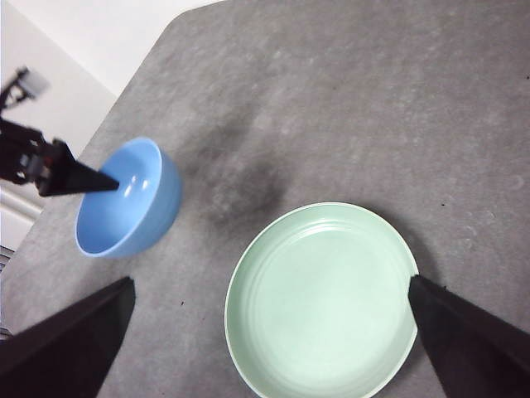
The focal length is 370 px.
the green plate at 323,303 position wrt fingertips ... Right: 5.0 cm / down: 15.6 cm / forward: 19.9 cm.
